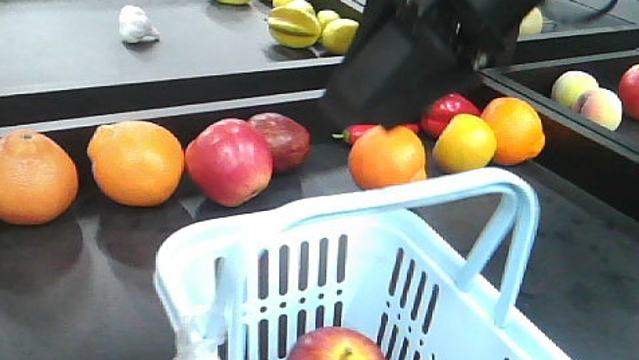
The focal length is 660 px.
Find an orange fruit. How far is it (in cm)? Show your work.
Position in the image: (26, 172)
Endpoints: (6, 135), (49, 221)
Size in pixels = sqrt((49 - 6)^2 + (221 - 135)^2) = 96 px
Actual size ≈ 9.0 cm
Distance = focal length * actual size / size in pixels = 660 * 9.0 / 96 = 61.9 cm
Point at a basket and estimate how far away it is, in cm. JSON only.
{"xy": [428, 304], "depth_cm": 47.8}
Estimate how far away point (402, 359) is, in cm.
52.3
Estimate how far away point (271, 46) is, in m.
1.21
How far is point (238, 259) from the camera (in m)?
0.31
